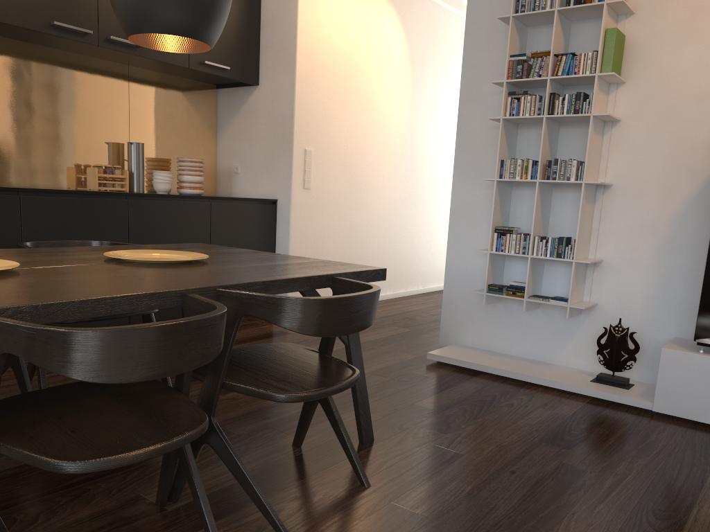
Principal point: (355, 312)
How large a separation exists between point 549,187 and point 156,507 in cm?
259

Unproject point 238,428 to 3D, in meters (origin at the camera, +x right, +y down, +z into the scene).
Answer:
(-0.47, 0.47, 2.45)

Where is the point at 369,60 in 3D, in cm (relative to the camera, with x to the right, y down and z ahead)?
(12, -208, 507)

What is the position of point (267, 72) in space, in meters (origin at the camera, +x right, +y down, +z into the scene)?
(-0.65, -1.79, 4.59)

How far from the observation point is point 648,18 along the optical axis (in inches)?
119

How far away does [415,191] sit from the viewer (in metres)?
5.95

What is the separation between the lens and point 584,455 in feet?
7.80

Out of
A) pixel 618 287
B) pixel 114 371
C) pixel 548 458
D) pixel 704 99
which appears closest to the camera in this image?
pixel 114 371

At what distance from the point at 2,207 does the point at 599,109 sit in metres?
3.07

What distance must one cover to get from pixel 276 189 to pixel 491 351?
2.08 meters

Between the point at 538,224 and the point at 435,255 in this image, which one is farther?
the point at 435,255

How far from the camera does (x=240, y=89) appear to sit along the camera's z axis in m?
4.78

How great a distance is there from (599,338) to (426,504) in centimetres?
172

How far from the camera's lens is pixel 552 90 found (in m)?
3.18

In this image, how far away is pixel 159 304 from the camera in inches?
60.2

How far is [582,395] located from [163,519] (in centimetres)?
222

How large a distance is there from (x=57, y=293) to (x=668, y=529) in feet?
6.01

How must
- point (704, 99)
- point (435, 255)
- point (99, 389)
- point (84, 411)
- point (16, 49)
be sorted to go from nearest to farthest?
point (84, 411), point (99, 389), point (704, 99), point (16, 49), point (435, 255)

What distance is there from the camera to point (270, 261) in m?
2.32

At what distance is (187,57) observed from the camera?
4121 mm

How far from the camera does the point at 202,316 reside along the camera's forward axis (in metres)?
1.29

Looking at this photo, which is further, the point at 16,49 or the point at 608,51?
the point at 16,49

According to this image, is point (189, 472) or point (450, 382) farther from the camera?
point (450, 382)
